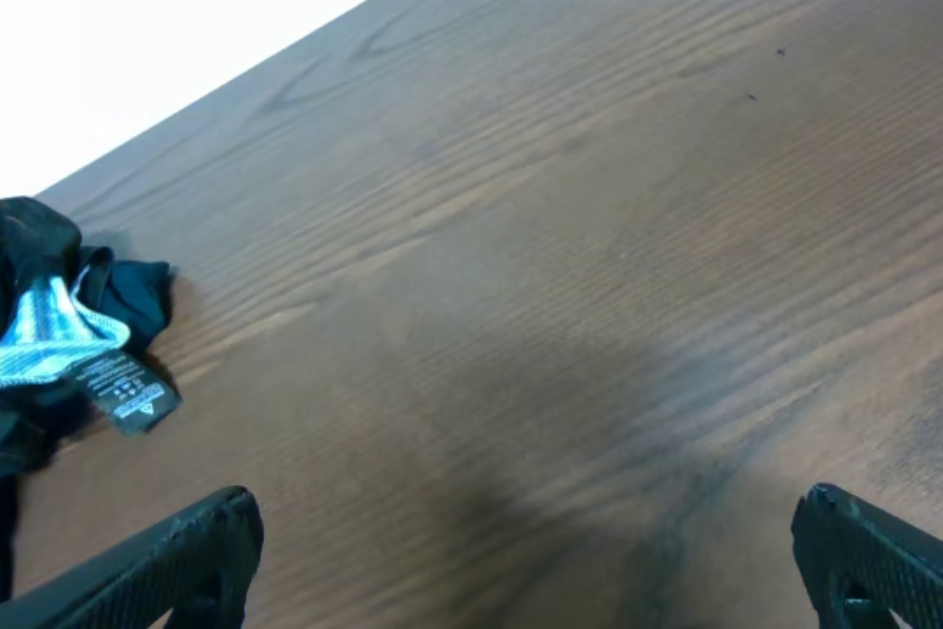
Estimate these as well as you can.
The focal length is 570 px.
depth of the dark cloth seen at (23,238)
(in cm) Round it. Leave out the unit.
32
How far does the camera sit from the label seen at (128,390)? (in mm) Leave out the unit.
290
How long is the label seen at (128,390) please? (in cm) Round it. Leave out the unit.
5
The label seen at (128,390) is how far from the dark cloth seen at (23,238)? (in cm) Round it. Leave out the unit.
12
